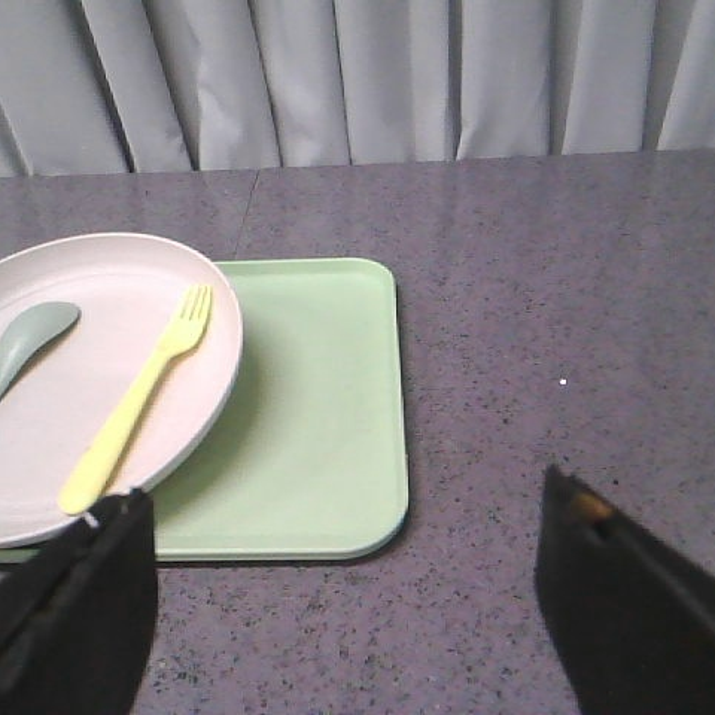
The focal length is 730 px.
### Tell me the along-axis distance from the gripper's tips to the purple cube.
purple cube not visible

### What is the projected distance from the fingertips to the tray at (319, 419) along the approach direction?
28.6 centimetres

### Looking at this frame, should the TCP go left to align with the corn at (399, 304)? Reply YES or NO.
no corn visible

